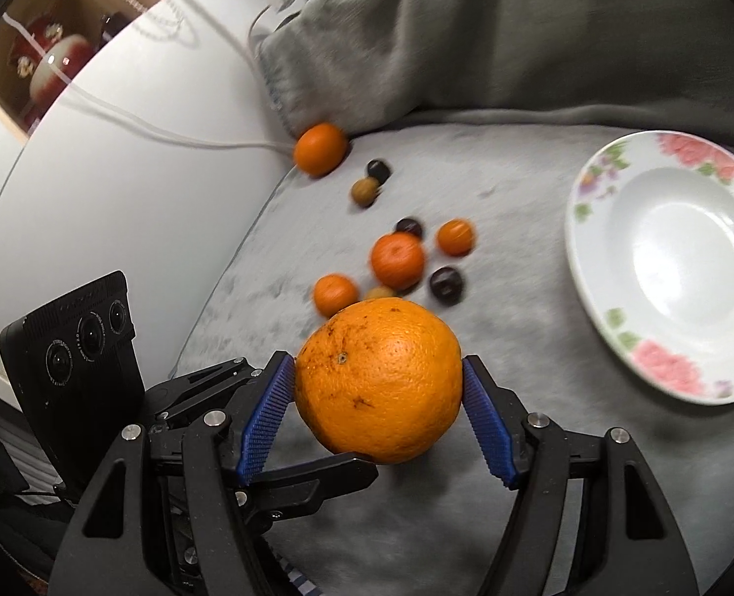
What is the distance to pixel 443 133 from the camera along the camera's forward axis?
0.279 meters

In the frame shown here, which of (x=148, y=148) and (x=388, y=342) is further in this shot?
(x=148, y=148)

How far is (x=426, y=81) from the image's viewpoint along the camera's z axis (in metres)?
0.248

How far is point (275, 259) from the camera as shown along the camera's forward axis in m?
0.345

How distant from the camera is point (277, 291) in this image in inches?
12.28

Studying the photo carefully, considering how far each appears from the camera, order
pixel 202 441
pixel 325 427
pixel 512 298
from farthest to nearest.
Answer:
1. pixel 512 298
2. pixel 325 427
3. pixel 202 441

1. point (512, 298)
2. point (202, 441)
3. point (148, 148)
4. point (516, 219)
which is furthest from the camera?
point (148, 148)

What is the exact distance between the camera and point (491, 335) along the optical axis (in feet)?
0.553

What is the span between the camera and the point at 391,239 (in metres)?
0.211

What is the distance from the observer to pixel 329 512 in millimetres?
165

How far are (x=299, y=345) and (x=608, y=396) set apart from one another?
229 millimetres

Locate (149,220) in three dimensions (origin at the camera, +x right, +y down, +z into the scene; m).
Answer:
(-0.294, -0.099, 0.324)

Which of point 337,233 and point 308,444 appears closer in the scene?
point 308,444

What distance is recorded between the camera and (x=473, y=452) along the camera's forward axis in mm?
141

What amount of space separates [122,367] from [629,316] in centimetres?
25.1

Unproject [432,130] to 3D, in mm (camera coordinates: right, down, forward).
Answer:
(72, -184, 292)

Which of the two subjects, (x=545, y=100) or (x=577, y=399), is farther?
(x=545, y=100)

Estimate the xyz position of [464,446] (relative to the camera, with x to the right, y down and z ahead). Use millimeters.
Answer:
(52, 81, 145)

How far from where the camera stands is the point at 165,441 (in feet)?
0.233

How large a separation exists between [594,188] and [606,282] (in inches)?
2.50

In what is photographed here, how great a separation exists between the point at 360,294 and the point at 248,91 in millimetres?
382

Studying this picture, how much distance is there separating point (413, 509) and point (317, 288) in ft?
0.563

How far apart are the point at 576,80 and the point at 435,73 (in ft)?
0.457
